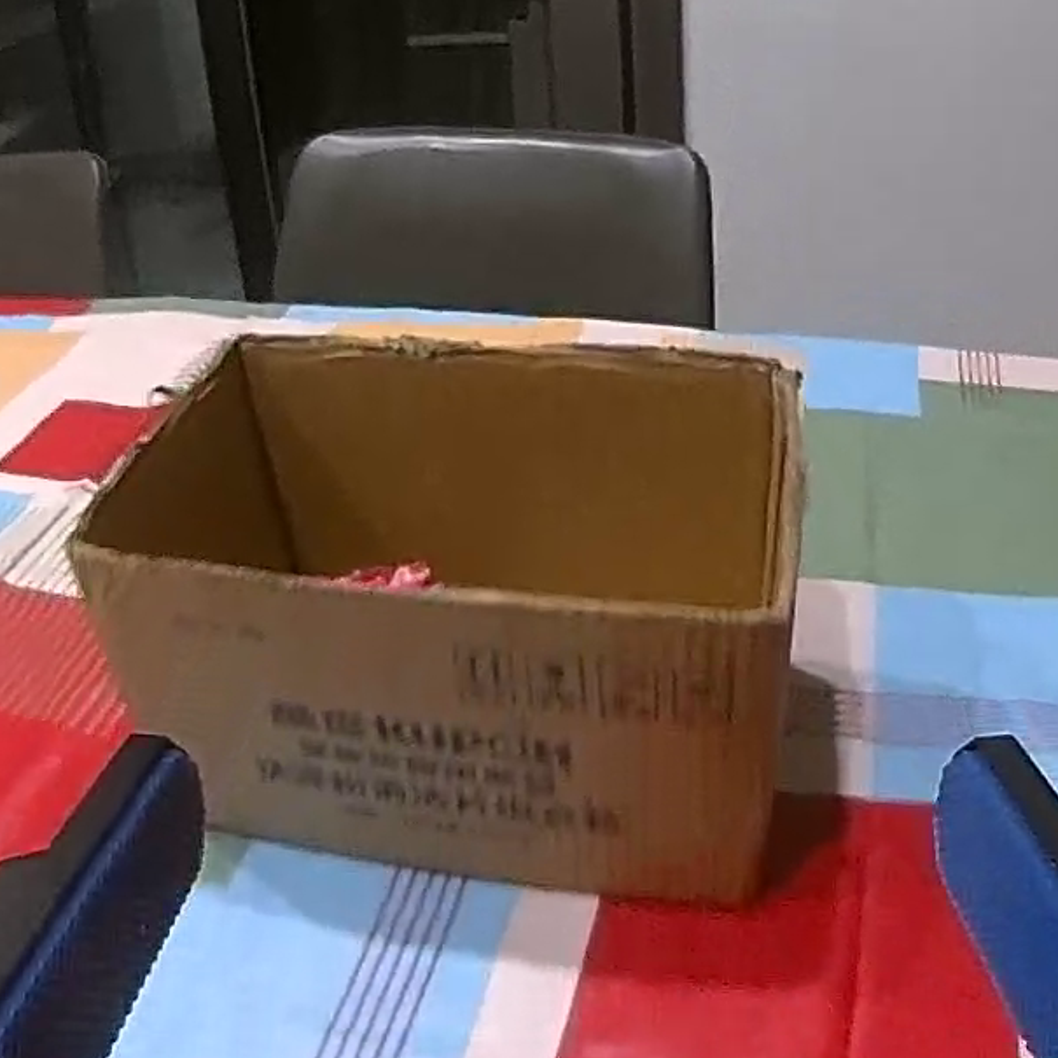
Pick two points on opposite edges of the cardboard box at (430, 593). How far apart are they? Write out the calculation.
Real size ≈ 20.4 cm
Opposite edges: (407, 863), (453, 342)
Size in pixels = √((453 − 407)² + (863 − 342)²) = 523 px
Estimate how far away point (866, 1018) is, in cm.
32.7
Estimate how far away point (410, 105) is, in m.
3.603
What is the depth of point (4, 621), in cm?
52.8
